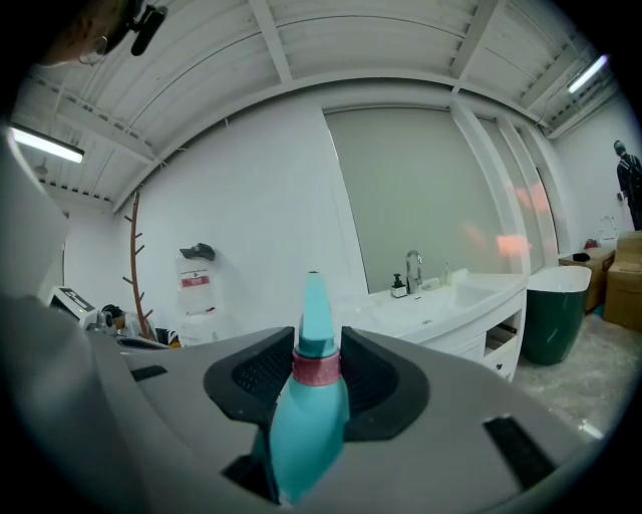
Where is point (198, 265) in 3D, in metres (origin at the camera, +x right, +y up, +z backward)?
(-0.890, -0.079, -0.918)

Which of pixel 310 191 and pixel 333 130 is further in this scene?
pixel 333 130

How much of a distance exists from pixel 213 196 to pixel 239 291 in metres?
0.892

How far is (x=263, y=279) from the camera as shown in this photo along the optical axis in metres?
1.025

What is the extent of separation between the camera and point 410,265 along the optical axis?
2.782 feet

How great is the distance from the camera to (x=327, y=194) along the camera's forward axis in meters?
1.015

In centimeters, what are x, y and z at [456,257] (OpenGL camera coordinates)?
(111.7, -2.4, -100.5)

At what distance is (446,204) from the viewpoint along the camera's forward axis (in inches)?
41.29

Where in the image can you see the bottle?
(308, 413)

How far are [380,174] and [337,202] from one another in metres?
0.509

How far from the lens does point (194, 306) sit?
871mm

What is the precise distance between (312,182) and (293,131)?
592mm

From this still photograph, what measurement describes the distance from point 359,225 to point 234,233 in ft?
3.187

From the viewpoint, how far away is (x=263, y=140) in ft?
3.730

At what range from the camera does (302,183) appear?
104.6 cm

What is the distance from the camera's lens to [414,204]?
1079 millimetres

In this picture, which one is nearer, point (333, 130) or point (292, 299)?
point (292, 299)

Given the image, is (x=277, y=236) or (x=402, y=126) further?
(x=402, y=126)
